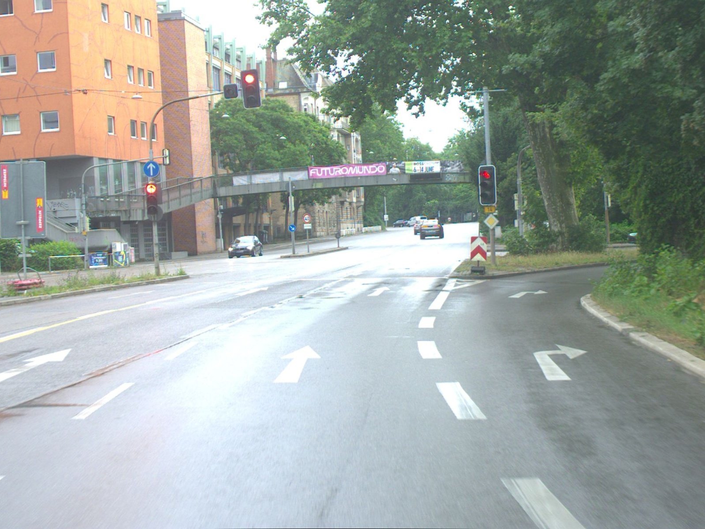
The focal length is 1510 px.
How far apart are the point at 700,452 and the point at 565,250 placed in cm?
5384

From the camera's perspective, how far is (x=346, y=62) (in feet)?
192

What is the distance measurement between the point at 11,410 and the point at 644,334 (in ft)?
35.2

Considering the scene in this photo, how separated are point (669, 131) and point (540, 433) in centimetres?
1948

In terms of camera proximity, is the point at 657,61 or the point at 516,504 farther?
the point at 657,61

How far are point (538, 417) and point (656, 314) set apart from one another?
1132 cm

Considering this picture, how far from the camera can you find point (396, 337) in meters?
22.1

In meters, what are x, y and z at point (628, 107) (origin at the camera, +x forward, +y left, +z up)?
(30.05, -5.49, 3.10)

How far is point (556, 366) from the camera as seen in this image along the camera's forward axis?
1716 cm

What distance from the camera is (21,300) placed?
3539 cm

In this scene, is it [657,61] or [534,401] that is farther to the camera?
[657,61]

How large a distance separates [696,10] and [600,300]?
9.57 metres

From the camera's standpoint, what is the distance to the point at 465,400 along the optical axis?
1392 cm

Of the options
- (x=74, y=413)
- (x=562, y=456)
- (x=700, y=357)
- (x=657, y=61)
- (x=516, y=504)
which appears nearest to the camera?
(x=516, y=504)

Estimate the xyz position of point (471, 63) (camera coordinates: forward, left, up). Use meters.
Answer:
(66.35, -5.24, 8.75)

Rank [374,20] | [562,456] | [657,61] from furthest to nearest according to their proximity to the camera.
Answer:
1. [374,20]
2. [657,61]
3. [562,456]

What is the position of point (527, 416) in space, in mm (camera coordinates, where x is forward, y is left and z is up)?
(12530, -1450, -1254)

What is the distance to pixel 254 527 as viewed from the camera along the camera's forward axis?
7.89m

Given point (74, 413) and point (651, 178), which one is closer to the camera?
point (74, 413)

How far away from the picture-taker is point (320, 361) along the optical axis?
59.9 ft

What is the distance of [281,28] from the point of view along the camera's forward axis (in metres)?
60.4

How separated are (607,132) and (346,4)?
26.9 meters

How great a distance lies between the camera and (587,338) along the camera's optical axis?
21.7 meters
